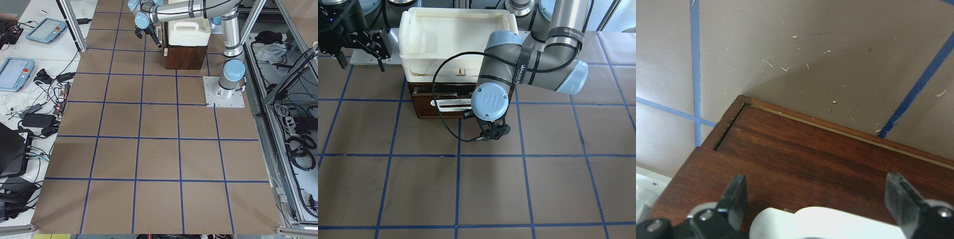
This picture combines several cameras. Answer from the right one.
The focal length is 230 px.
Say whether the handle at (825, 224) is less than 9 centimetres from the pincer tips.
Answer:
yes
